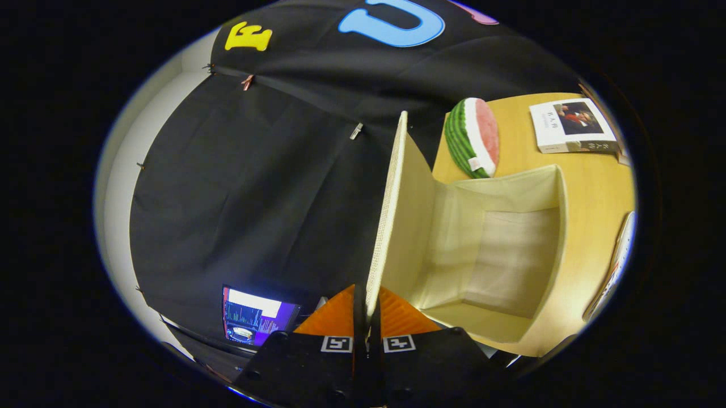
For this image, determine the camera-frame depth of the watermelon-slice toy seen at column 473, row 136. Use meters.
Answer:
Roughly 0.374 m.
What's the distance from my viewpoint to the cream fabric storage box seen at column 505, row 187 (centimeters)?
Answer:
I'd say 25.0 cm.
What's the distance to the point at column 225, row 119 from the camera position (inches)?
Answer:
22.8 in, roughly.
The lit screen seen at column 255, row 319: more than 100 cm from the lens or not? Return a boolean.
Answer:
False
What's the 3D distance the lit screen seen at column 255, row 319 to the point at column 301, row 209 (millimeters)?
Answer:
Roughly 675 mm in a straight line.
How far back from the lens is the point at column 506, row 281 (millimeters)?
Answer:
It's 291 mm away.
